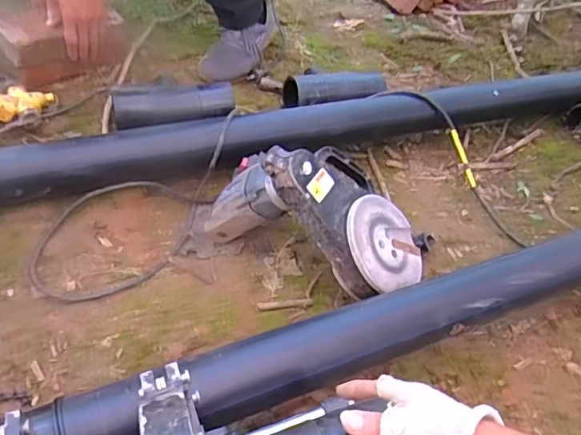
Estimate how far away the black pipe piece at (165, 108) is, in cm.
97.8
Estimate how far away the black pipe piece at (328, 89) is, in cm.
114.3
